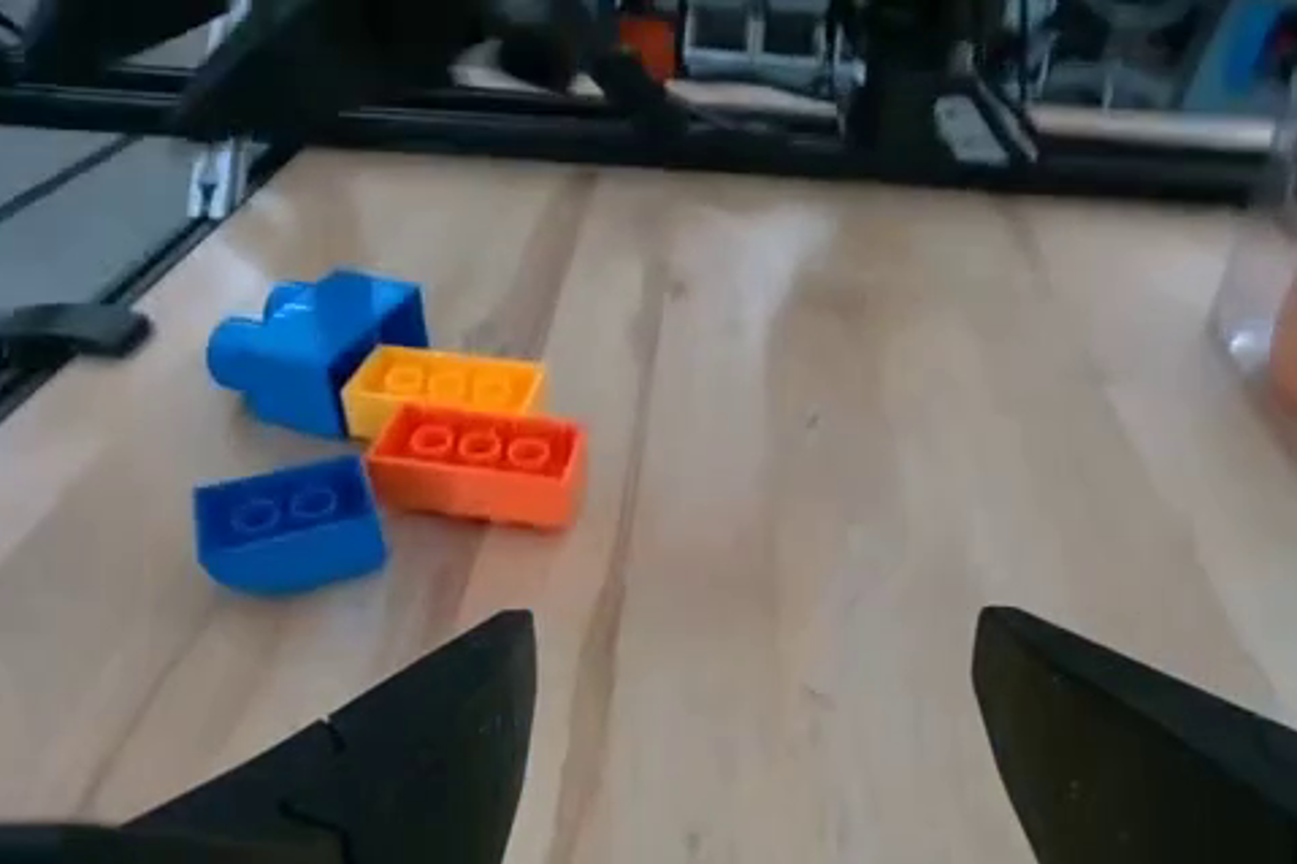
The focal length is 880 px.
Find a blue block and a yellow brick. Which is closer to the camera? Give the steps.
Blue block: at (288, 526), depth ≈ 25.4 cm
Yellow brick: at (431, 377), depth ≈ 30.9 cm
Comparison: 25.4 < 30.9
Closer to the camera: blue block
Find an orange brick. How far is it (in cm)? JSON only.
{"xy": [467, 464], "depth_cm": 27.8}
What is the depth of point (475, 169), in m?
0.520
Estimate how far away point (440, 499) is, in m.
0.279
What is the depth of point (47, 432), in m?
0.310
